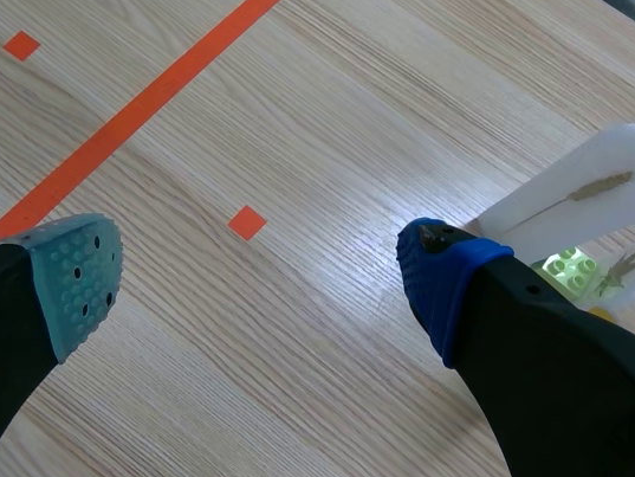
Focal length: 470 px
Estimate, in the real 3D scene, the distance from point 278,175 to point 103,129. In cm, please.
About 13.1 cm.
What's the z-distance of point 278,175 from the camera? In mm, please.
About 340 mm.
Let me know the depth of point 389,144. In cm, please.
About 36.3 cm.
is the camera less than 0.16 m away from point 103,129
No.
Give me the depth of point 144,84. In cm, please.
About 34.3 cm.
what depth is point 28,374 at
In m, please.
About 0.090 m.
